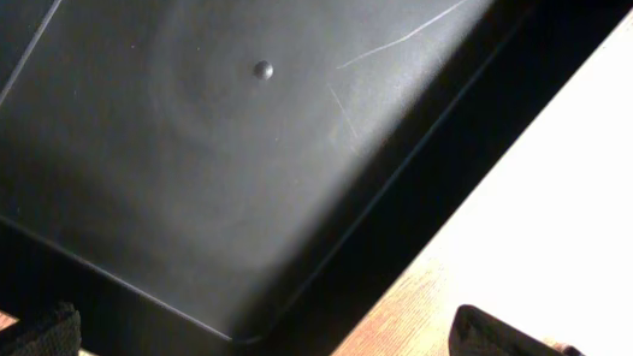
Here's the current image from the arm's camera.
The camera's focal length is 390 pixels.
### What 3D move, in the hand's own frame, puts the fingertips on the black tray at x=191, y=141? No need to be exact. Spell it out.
left by three centimetres, then up by one centimetre, then forward by ten centimetres

